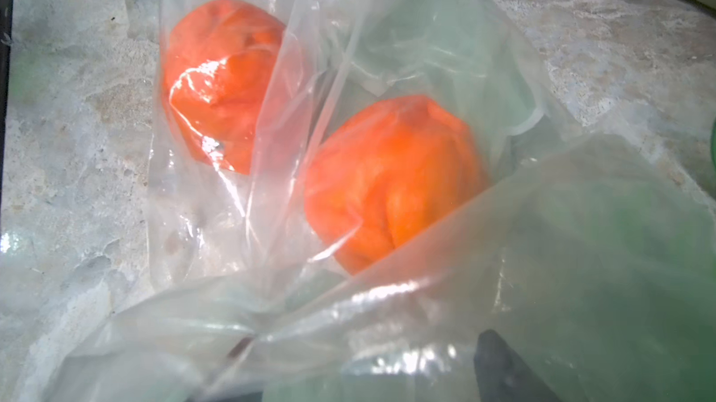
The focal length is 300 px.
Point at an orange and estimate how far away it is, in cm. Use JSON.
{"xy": [219, 55], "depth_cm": 15.5}
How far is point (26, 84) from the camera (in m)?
0.218
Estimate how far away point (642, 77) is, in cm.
18.5
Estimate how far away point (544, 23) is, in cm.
20.7
